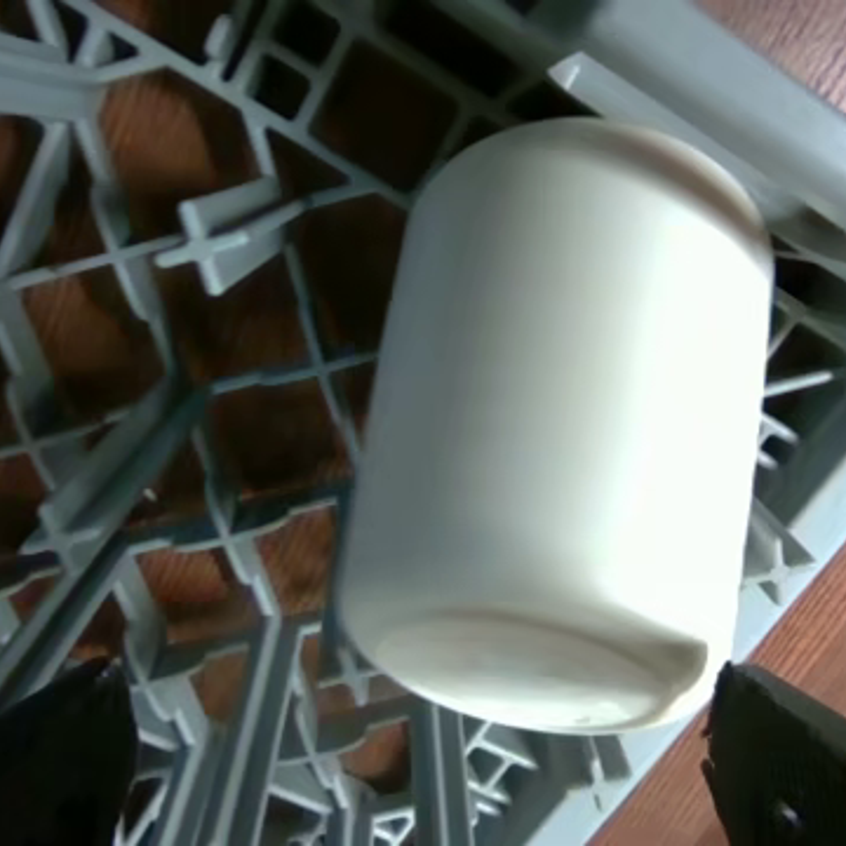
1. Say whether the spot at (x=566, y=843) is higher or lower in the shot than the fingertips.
lower
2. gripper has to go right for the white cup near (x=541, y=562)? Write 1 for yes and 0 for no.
1
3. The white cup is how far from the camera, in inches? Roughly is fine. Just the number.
4
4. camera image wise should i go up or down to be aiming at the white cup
up
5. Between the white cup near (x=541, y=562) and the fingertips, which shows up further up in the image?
the white cup near (x=541, y=562)
